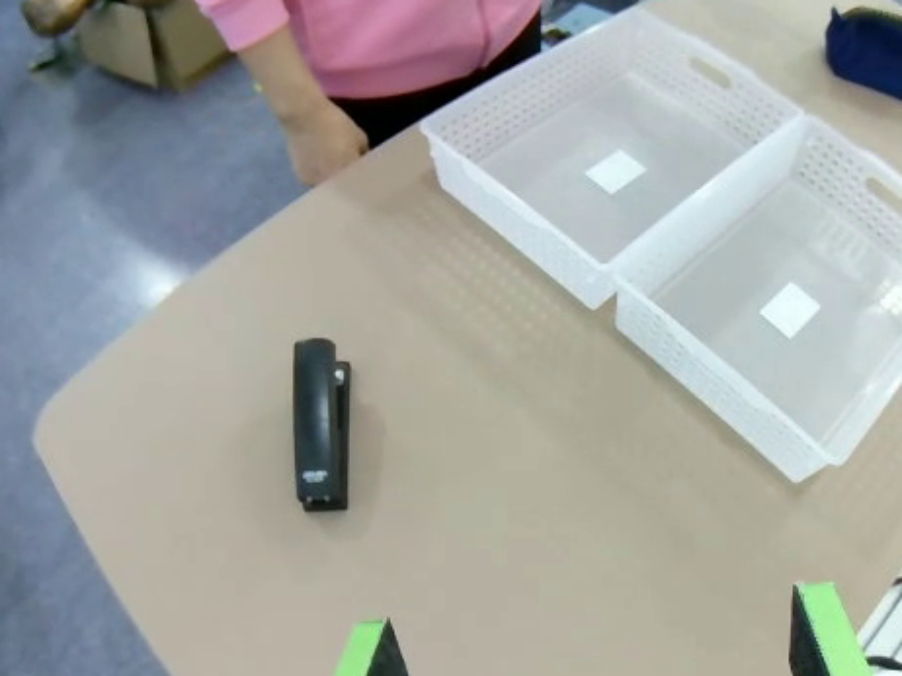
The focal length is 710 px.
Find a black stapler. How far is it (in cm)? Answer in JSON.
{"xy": [317, 422], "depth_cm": 47.0}
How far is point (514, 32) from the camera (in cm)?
78.3
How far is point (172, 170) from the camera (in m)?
1.805
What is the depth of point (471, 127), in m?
0.594
